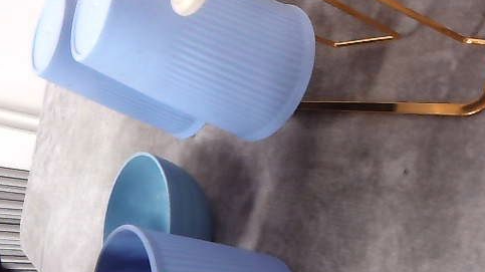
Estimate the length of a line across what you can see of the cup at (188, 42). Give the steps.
Physical size ≈ 12.4 cm
Endpoints: (77, 3), (306, 85)
Size in pixels = sqrt((306 - 77)^2 + (85 - 3)^2) = 243 px
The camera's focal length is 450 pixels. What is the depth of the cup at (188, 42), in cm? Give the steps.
Depth = focal length * physical size / size in pixels = 450 * 12.4 / 243 = 23.0 cm
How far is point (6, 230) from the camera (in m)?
1.459
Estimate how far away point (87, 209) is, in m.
0.601
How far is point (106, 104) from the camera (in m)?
0.304
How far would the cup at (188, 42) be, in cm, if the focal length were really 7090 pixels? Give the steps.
Depth = focal length * physical size / size in pixels = 7090 * 12.4 / 243 = 361.8 cm
